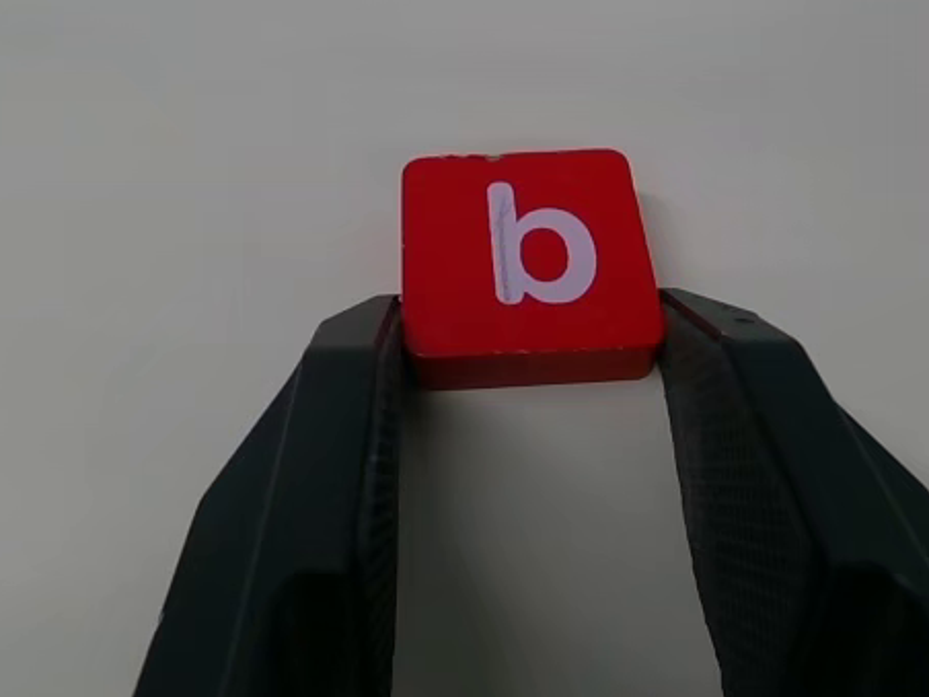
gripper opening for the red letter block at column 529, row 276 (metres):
0.03
